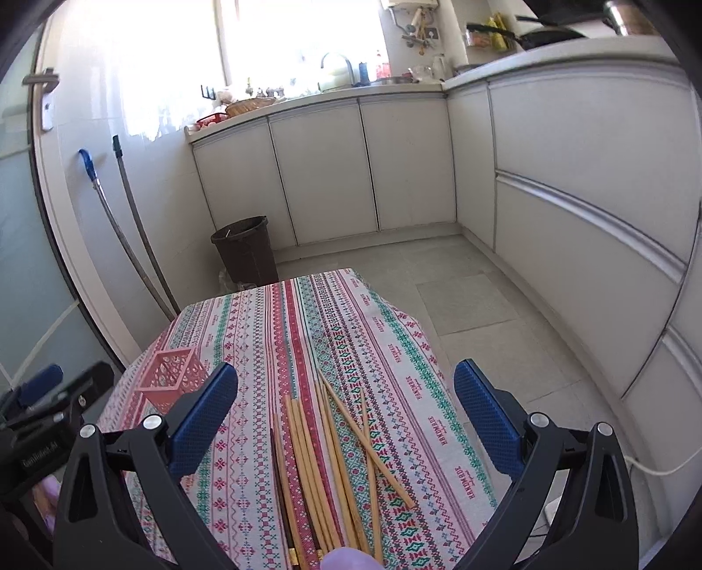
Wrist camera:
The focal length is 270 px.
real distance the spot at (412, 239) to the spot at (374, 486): 1219mm
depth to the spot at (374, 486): 217mm
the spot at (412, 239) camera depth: 1309mm
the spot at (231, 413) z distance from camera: 330mm
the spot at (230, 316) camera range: 533mm
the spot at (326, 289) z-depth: 561mm
